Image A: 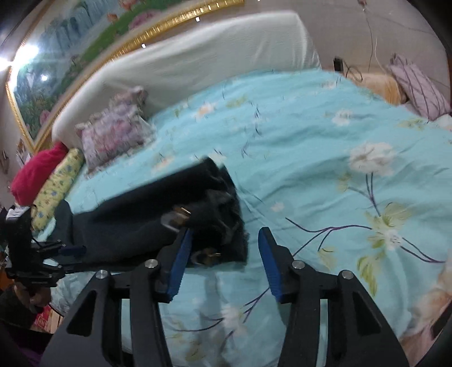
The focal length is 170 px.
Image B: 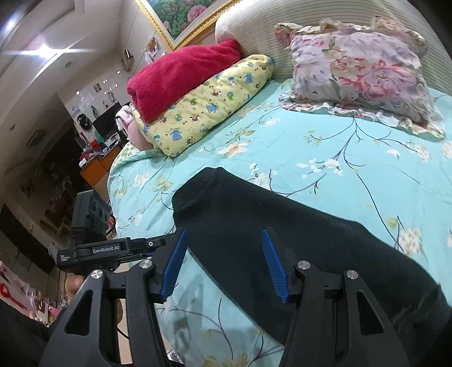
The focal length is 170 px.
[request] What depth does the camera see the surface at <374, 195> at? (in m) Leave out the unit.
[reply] 0.171
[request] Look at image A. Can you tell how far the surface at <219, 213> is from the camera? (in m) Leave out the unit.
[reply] 0.146
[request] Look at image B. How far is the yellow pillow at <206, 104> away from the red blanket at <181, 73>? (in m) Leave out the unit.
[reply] 0.138
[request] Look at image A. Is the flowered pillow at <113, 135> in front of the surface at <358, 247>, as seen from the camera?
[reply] No
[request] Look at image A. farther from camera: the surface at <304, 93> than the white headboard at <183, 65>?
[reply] No
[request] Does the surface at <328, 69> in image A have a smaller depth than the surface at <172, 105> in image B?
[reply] No
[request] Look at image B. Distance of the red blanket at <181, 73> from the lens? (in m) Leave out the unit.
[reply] 0.453
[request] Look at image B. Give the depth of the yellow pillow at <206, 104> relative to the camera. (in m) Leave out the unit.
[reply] 0.489
